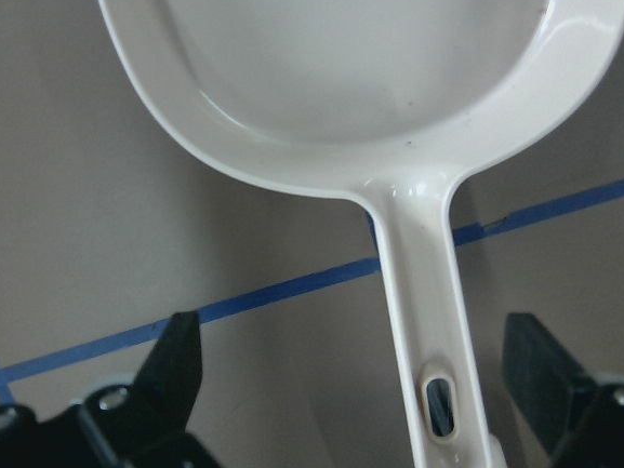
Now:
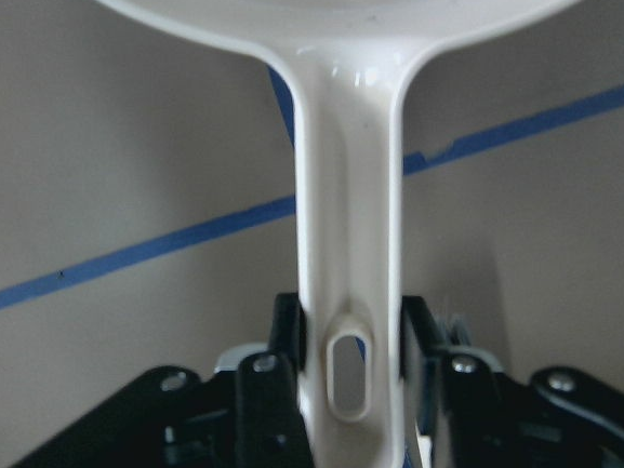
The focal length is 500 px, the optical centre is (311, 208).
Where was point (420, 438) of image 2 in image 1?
out of view
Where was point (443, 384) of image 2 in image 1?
on the gripper
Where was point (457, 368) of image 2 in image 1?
on the gripper
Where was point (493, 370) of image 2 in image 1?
on the gripper
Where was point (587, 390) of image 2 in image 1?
on the gripper
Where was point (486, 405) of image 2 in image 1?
on the gripper
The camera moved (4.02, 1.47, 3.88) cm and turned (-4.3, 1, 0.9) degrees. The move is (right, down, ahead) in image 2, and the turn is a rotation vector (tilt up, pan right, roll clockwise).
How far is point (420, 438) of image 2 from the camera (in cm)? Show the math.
Match in image 1: out of view, so can't triangulate
Estimated depth ≈ 12.9 cm
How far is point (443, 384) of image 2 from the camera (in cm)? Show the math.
Match in image 1: it moves with the camera, so can't triangulate
Estimated depth ≈ 10.3 cm
